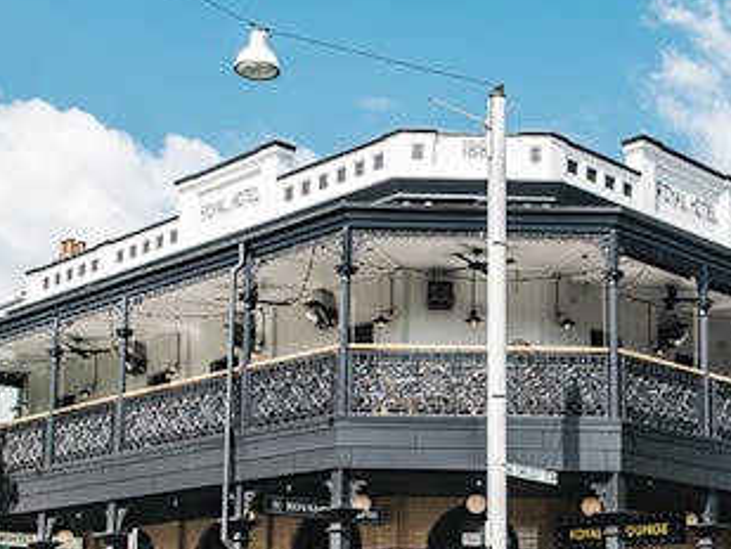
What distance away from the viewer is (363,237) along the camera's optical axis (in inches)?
845

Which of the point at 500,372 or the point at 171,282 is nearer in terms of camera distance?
the point at 500,372

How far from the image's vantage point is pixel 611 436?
64.7ft

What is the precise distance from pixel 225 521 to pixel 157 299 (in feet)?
18.9

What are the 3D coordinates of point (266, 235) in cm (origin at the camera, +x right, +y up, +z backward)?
(-146, 57, -2223)

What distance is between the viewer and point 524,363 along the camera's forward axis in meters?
20.4

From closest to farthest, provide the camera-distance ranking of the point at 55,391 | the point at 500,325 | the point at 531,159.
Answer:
the point at 500,325 → the point at 531,159 → the point at 55,391

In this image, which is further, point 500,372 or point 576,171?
point 576,171

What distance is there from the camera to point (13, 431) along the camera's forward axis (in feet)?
91.1

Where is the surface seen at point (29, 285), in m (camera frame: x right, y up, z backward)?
(-6.97, -0.25, -31.48)

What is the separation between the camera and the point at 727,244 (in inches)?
985

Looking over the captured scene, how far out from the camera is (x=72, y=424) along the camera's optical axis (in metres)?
26.0

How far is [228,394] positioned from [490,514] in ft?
19.0

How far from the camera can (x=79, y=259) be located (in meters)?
29.7

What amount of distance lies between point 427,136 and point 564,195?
230 centimetres

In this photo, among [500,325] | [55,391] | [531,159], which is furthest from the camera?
[55,391]

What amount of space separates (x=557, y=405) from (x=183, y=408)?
6410mm

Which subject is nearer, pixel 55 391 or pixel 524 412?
pixel 524 412

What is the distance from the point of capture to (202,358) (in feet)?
94.1

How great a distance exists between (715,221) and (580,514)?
5788mm

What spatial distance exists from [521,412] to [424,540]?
463 centimetres

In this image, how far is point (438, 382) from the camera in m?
20.6

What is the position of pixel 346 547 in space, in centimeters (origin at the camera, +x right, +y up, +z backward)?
(-26, -371, -1998)
